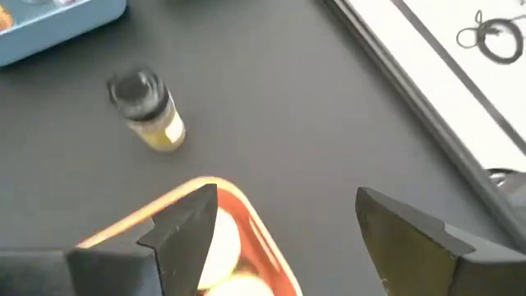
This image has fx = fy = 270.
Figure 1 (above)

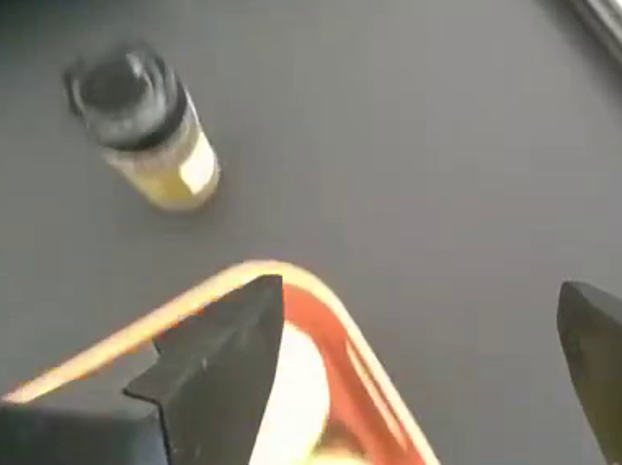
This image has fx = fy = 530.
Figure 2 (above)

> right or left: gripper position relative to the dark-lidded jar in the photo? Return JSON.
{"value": "right"}
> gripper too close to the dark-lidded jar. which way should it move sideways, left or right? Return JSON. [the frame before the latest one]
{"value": "right"}
